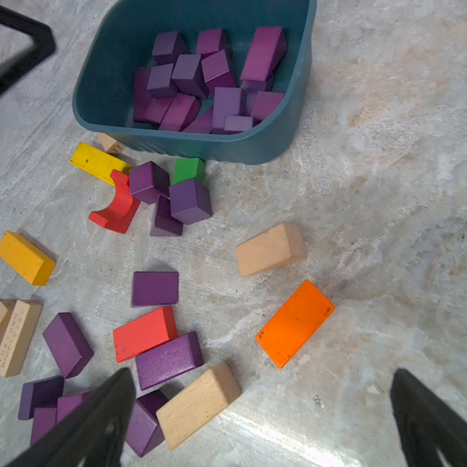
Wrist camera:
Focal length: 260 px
Left or right: which direction should I push the red block at (144, 334) to widen its gap from the photo's centre line?
left

After rotating the image 360 degrees, is the orange block at (296, 323) on the right or left of the red block at (144, 334)?
right

